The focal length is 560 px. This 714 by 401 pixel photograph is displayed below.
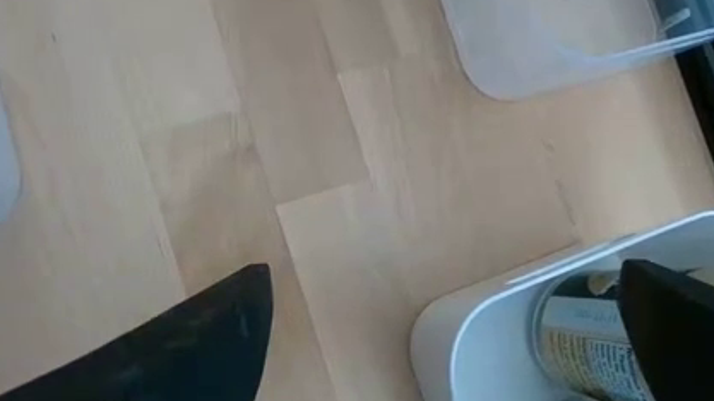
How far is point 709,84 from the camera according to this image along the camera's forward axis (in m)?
0.296

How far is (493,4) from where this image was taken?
23.4 cm

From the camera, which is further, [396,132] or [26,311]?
[396,132]

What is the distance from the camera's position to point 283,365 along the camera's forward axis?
0.817 ft

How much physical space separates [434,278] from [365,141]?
0.241 ft

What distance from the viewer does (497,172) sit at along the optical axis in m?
0.279

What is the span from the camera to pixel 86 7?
0.838 ft

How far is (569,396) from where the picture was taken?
0.264m

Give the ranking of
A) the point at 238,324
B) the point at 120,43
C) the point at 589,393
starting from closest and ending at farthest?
the point at 238,324 < the point at 589,393 < the point at 120,43

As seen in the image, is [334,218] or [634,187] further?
[634,187]

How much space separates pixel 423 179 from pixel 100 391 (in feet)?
0.723

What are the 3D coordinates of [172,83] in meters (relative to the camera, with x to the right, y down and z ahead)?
(-0.083, -0.053, 0.257)

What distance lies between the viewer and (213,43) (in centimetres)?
26.3

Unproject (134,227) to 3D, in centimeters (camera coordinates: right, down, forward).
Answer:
(-9.6, 1.1, 24.6)

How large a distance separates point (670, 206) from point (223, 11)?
25.4cm

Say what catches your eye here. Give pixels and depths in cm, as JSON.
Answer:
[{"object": "white tray", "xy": [485, 364], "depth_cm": 26.0}]

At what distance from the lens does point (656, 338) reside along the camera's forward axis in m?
0.092
